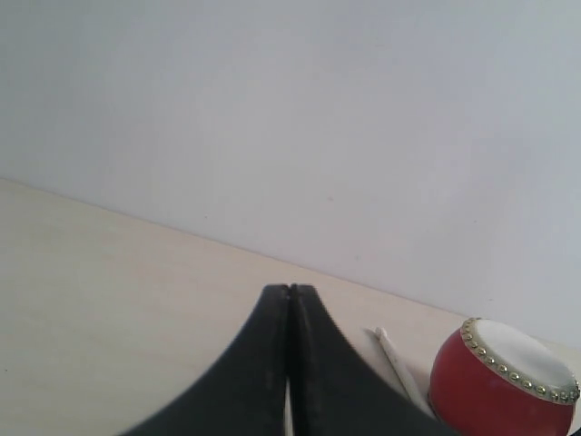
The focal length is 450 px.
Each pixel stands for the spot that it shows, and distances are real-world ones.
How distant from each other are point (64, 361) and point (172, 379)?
92mm

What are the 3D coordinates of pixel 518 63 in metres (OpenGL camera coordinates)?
(0.323, 0.189, -0.634)

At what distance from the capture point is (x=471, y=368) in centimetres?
41.9

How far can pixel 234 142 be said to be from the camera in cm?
65.8

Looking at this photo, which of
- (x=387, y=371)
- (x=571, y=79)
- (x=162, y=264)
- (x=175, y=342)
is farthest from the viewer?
(x=571, y=79)

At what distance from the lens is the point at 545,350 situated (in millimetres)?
464

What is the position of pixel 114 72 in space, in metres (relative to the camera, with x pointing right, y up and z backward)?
(-0.239, 0.173, -0.619)

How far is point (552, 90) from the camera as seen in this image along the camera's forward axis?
64.8 cm

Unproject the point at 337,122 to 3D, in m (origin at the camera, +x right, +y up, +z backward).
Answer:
(0.071, 0.111, -0.653)

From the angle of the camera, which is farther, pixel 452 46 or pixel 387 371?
pixel 452 46

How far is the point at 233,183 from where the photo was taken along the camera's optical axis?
2.232 ft

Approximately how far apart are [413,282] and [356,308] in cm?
14.5

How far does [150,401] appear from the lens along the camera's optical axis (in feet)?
1.228

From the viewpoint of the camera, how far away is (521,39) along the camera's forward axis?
623 millimetres

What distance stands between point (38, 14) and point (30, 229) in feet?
0.921

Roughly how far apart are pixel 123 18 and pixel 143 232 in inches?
11.46

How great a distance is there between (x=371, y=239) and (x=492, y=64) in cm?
30.9

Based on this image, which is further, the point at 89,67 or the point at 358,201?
the point at 358,201

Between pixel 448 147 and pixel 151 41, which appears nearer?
pixel 151 41

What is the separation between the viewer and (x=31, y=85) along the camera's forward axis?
62.2 cm

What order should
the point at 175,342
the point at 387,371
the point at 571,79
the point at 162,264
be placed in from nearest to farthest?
the point at 175,342
the point at 387,371
the point at 162,264
the point at 571,79

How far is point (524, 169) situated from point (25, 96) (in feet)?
2.406

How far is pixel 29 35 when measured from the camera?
0.600 meters
